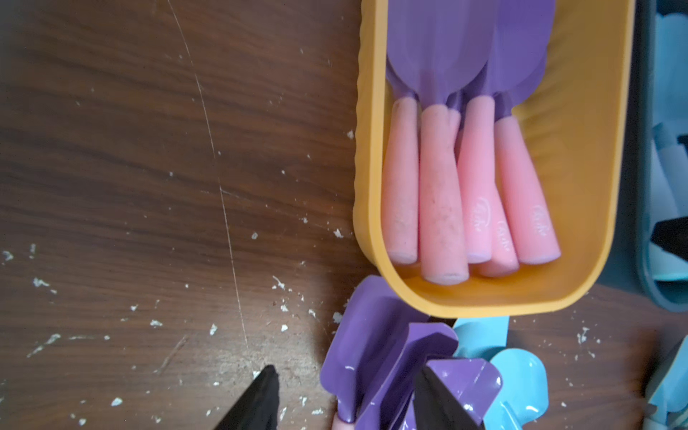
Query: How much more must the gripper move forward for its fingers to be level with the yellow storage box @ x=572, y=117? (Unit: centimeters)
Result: 12.4 cm
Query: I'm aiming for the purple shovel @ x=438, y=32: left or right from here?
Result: right
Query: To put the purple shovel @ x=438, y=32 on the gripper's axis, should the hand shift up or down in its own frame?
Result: up
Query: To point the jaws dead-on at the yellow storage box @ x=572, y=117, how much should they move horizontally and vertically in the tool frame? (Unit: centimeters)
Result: right 16.3 cm / up 7.5 cm
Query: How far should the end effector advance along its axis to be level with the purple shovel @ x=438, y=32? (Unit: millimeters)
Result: 133 mm
